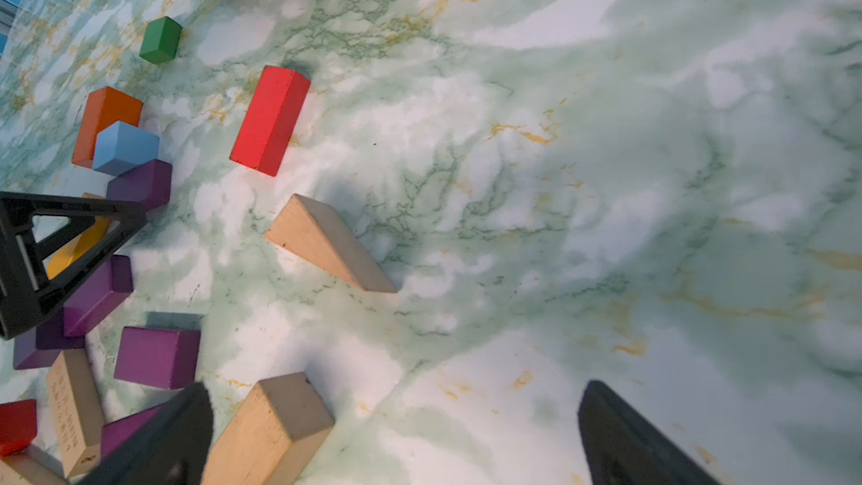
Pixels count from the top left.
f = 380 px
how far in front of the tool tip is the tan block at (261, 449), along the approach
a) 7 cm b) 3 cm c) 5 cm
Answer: b)
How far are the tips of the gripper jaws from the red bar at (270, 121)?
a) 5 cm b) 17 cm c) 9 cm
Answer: b)
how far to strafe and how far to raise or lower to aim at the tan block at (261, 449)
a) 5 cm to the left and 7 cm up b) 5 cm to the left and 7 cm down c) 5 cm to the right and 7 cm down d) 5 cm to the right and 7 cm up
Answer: b)
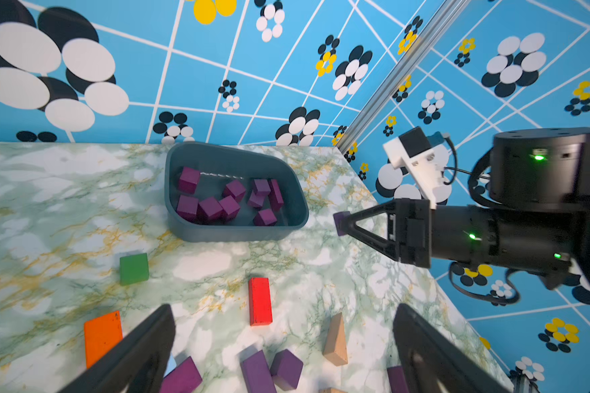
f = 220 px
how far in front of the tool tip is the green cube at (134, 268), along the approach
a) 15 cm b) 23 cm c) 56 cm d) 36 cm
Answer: a)
